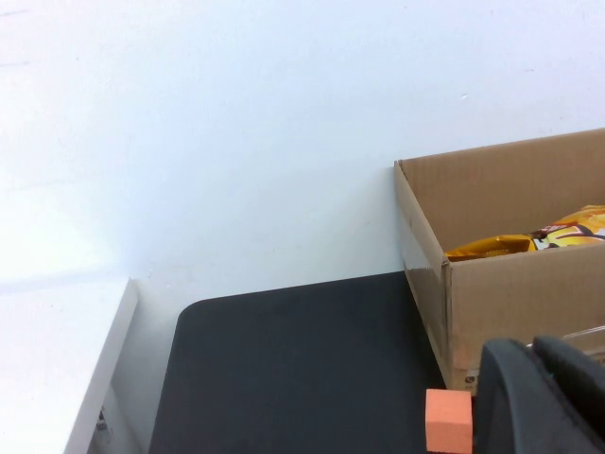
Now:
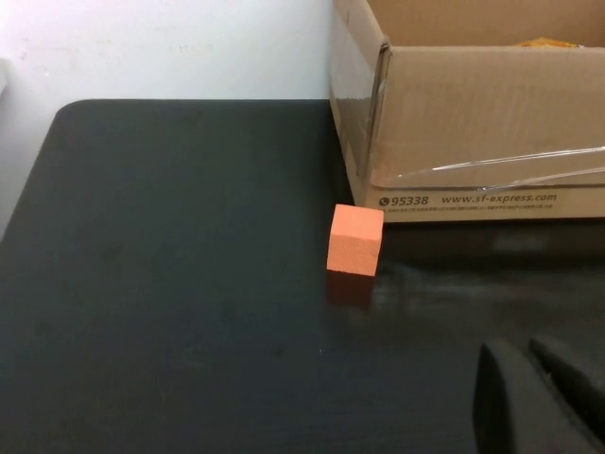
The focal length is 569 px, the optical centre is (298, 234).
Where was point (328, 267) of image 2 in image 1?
[428, 449]
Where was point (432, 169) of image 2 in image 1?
hidden
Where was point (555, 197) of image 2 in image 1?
out of view
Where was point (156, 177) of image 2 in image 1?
[266, 370]
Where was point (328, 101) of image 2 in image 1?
[403, 273]
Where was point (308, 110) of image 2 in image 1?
[388, 284]
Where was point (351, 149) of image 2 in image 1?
[431, 329]
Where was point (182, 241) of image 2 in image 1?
[296, 434]
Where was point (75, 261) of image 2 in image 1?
out of view
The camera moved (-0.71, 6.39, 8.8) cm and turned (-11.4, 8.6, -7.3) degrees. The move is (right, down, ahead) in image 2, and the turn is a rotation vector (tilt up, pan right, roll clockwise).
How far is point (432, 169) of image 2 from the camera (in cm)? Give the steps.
In image 1: hidden, so can't triangulate
Estimated depth ≈ 43.3 cm
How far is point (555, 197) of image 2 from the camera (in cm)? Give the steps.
In image 1: out of view, so can't triangulate
Estimated depth ≈ 46.4 cm
